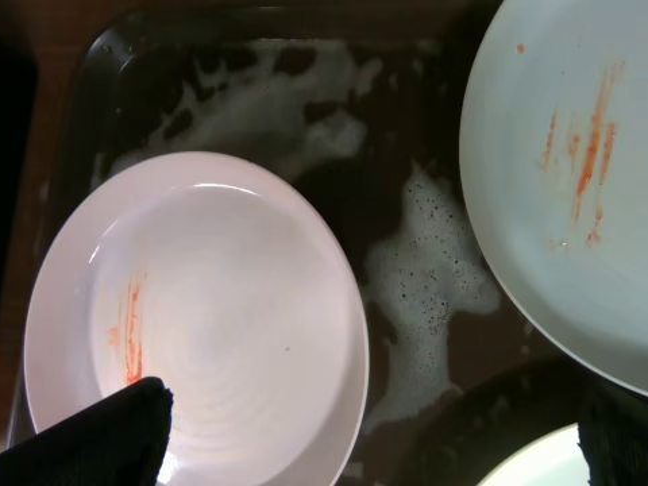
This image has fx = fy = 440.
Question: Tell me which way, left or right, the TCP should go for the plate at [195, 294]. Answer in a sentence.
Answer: To center on the plate at [195, 294], the arm must translate left.

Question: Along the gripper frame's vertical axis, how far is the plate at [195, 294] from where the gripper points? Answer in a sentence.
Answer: In the gripper's frame, the vertical correction needed to align with the plate at [195, 294] is 4.7 centimetres down.

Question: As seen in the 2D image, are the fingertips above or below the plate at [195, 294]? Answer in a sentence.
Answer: The fingertips appear below the plate at [195, 294] in the 2D image.

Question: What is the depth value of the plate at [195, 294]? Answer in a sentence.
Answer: The depth at the plate at [195, 294] is 22.4 centimetres.

